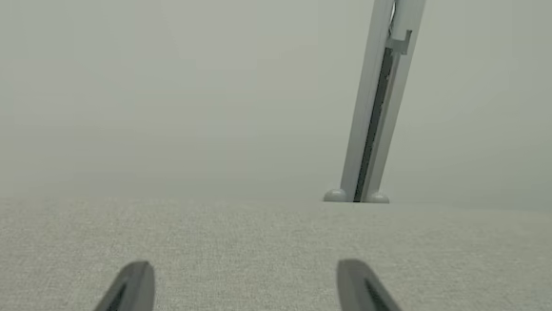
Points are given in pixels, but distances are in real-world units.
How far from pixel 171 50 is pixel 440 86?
0.42 metres

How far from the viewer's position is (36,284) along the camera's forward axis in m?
0.30

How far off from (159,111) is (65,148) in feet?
0.55

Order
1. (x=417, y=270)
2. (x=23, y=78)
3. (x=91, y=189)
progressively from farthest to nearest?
(x=91, y=189) → (x=23, y=78) → (x=417, y=270)

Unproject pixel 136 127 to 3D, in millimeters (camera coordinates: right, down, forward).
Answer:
(-224, -44, 759)

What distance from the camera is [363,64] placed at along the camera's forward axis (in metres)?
0.76

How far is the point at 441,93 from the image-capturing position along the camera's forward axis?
0.78 meters

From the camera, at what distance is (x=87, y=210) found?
423mm

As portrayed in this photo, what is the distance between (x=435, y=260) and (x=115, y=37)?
0.56 meters

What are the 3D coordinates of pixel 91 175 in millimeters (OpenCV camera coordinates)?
(-309, 33, 777)

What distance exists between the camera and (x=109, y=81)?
73.0 cm

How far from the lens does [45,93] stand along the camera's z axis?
0.72 metres

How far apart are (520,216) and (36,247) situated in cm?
46.4

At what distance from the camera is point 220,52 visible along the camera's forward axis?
2.411 feet

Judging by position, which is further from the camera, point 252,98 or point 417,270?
point 252,98

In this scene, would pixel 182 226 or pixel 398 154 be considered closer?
pixel 182 226

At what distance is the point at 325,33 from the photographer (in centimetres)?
74.2

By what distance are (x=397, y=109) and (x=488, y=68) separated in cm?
15.1

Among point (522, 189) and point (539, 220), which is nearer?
point (539, 220)

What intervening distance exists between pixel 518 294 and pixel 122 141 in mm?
618

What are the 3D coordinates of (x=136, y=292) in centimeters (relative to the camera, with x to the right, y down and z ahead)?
(-2.8, 2.7, 8.9)

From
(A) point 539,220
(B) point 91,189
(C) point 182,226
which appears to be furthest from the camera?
(B) point 91,189

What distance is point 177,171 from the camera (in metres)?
0.79
